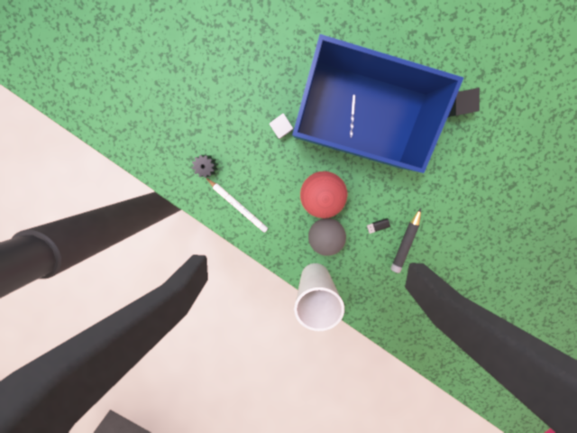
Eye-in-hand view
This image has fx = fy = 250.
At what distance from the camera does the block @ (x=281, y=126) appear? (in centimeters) Approximately 35.1 cm.
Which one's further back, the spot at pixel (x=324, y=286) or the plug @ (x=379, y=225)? The plug @ (x=379, y=225).
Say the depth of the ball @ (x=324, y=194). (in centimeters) Approximately 33.0 cm.
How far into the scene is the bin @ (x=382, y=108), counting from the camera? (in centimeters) Approximately 35.8 cm.
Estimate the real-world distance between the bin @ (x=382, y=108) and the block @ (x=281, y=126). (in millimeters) Approximately 145 mm.
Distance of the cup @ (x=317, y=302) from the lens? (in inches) Approximately 15.7 in.
